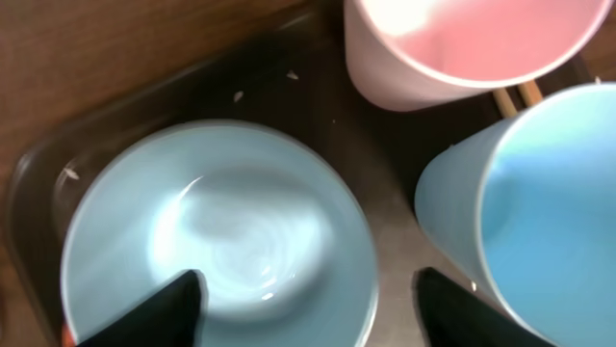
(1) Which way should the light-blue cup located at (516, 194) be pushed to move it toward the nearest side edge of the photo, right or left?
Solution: right
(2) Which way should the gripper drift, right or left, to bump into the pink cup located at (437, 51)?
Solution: right
